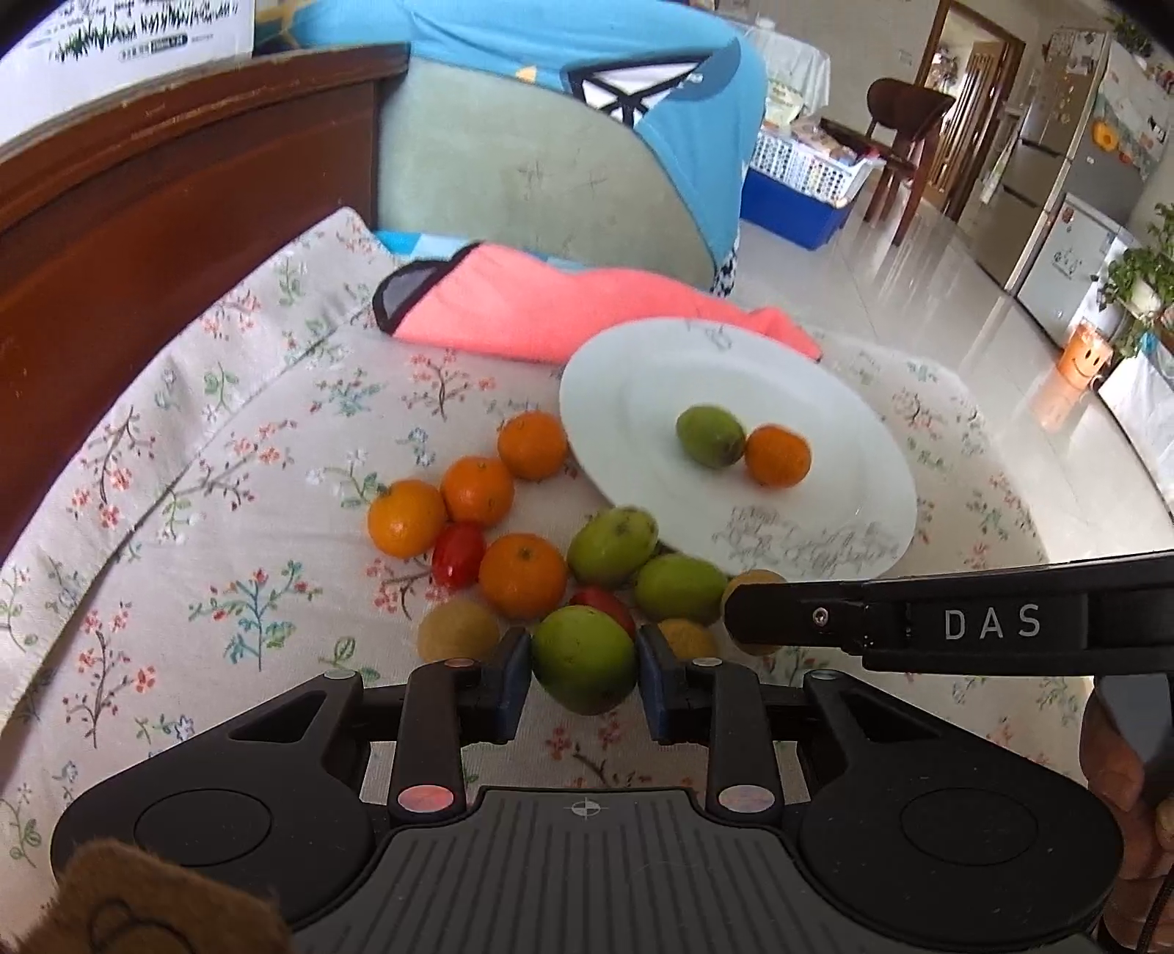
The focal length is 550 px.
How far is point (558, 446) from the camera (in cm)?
24.3
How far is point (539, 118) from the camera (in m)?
0.359
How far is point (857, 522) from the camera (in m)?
0.258
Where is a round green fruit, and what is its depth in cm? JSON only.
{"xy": [584, 668], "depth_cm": 13.5}
